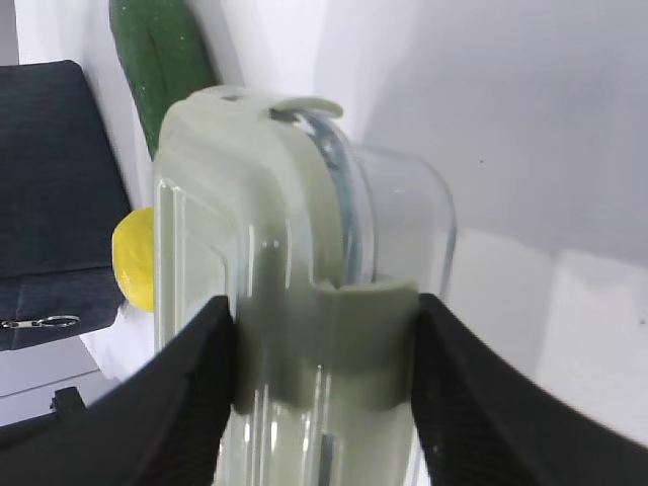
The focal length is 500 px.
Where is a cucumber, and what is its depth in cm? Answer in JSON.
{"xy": [158, 39], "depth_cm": 25.1}
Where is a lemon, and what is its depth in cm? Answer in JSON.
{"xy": [134, 233], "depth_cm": 30.4}
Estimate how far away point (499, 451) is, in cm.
6.7
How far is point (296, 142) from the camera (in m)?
0.100
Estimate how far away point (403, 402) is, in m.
0.106
